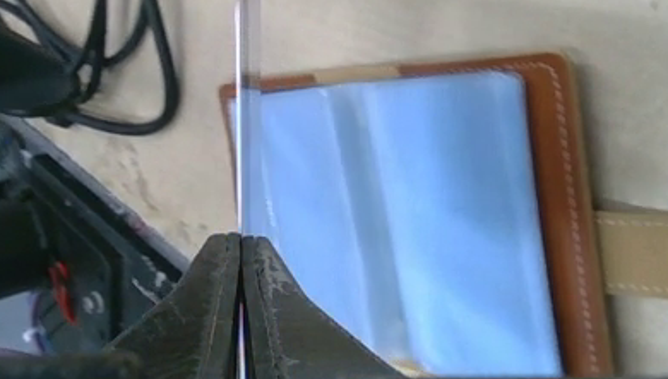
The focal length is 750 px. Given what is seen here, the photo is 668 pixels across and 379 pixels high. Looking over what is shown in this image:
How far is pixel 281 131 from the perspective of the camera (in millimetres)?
272

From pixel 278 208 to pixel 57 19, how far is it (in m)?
0.216

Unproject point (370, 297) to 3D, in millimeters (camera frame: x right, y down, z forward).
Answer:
(12, 36, 257)

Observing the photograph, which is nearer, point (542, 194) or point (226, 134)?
point (542, 194)

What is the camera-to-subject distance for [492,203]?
0.205 meters

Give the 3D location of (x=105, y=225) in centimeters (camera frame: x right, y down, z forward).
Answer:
(-13.3, 2.1, 42.5)

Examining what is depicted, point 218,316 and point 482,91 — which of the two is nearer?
point 218,316

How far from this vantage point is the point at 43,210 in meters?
0.459

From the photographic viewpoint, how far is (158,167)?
36.5 centimetres

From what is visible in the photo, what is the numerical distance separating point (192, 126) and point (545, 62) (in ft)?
0.611

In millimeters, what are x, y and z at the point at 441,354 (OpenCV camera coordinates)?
(32, 50, 240)

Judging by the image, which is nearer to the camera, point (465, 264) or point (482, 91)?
point (482, 91)

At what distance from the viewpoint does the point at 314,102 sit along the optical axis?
0.256 metres

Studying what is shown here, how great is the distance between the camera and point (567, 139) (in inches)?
7.55

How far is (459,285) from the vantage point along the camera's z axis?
22.5cm

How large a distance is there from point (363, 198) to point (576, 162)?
76 mm

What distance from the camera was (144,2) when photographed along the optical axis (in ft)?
1.086

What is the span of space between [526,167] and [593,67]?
1.16 inches

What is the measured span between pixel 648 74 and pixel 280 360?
13.4cm

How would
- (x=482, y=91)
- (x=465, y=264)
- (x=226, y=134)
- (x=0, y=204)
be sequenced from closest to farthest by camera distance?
(x=482, y=91)
(x=465, y=264)
(x=226, y=134)
(x=0, y=204)

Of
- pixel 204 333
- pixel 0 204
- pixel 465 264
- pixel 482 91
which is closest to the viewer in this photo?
pixel 204 333

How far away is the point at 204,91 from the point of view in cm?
31.9

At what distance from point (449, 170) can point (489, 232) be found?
0.020m
